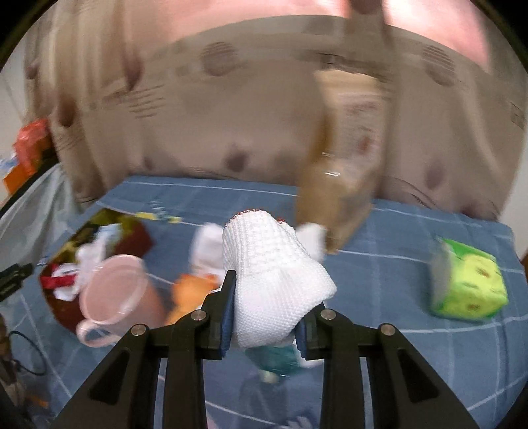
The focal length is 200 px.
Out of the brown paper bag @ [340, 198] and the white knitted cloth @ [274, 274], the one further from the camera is the brown paper bag.
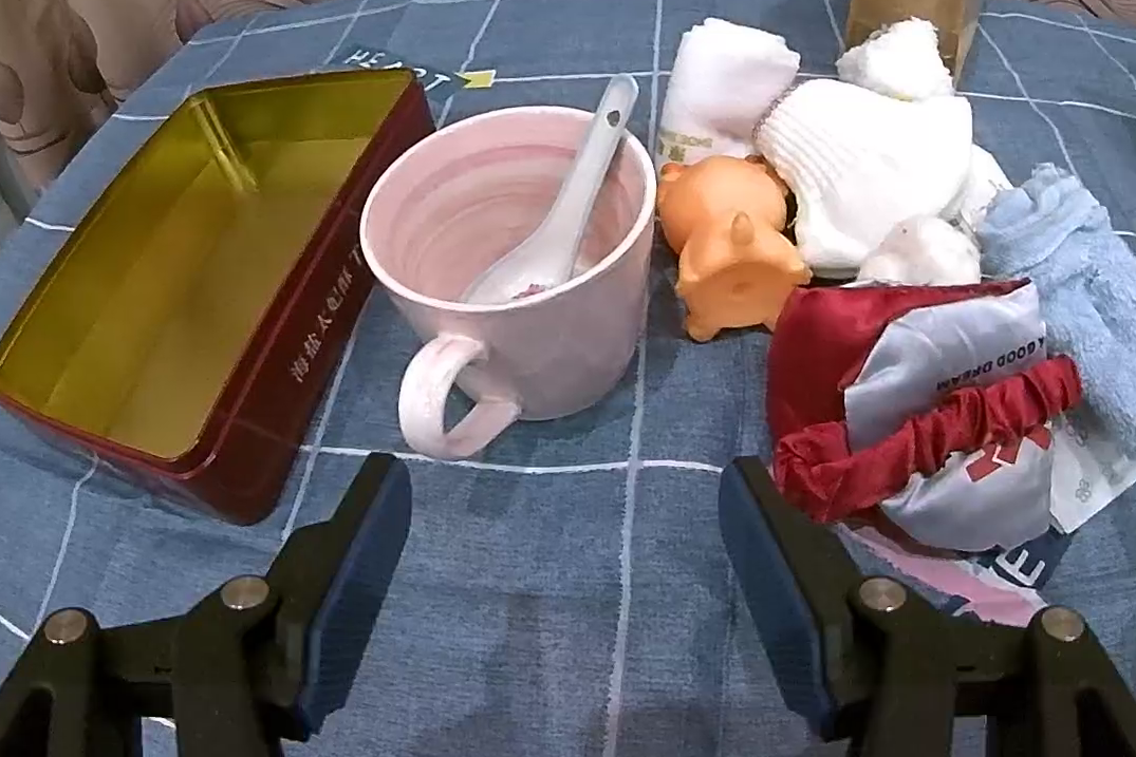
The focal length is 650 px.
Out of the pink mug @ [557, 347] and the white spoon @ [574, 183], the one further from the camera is the white spoon.
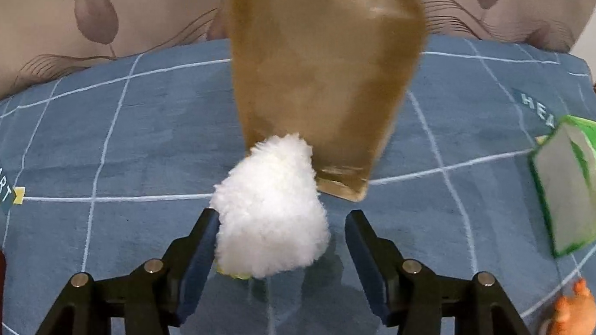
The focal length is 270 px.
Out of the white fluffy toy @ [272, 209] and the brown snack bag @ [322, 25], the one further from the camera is the white fluffy toy.
